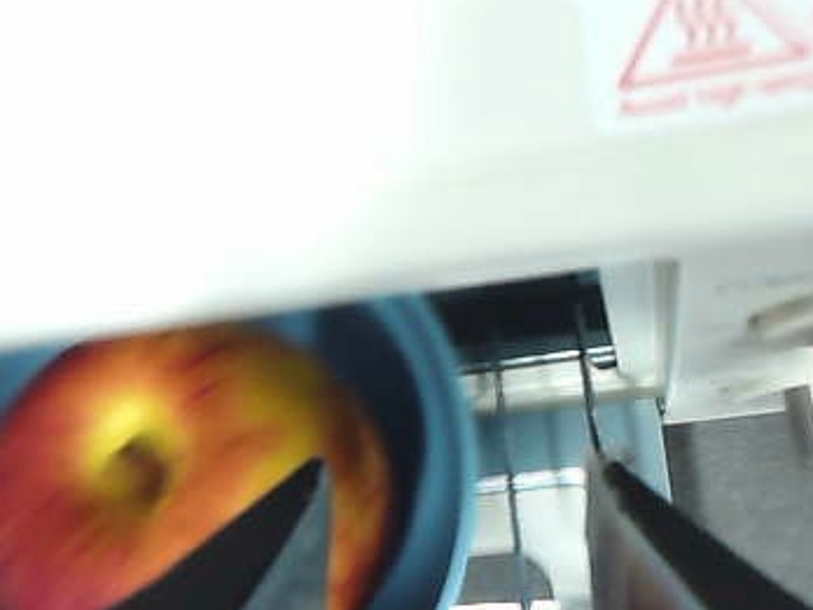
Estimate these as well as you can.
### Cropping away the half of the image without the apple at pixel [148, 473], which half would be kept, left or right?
left

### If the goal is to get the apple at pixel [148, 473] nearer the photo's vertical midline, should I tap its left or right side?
left

